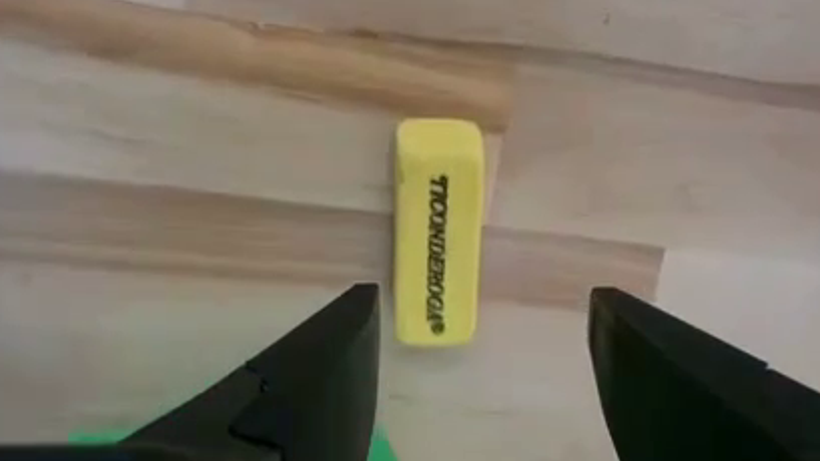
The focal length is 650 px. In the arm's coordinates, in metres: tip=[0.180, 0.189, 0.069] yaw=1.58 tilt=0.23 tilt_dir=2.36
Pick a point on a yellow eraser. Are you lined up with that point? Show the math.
Yellow eraser: pixel (436, 143)
Going straight down, the gripper lands at: (429, 228)
Offset right in the image ≈ 0.001 m
Offset up in the image ≈ 0.021 m
Image right, in the arm's axes = (cos(yaw), sin(yaw)) = (cos(1.58), sin(1.58)) = (-0.009, 1.000)
Image up, in the arm's axes = (-sin(yaw), cos(yaw)) = (-1.000, -0.009)
Move = offset right × image right + offset up × image up = 0.001 × (-0.009, 1.000) + 0.021 × (-1.000, -0.009) = (-0.021, 0.001) m
Goal = tip + move = (0.180, 0.189) + (-0.021, 0.001) = (0.159, 0.190) m
Distance to move = √((-0.021)² + 0.001²) = 0.021 m
Lined up (within 0.02 m)? 0.021 ≥ 0.02, so no
